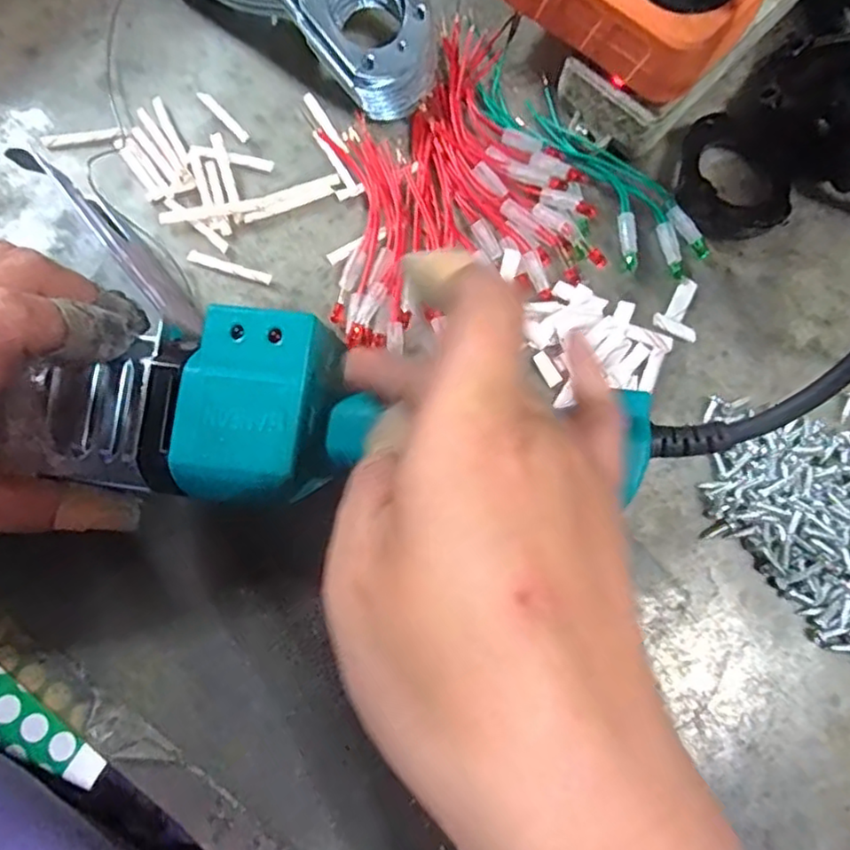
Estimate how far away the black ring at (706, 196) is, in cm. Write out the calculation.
Edge pixels: (725, 112), (725, 241)
True size ≈ 5.8 cm
Size in the image = 241 - 112 = 129 px
Focal length ≈ 640 px
Distance from the camera = focal length × true size / size in the image = 640 × 5.8 / 129 = 28.8 cm
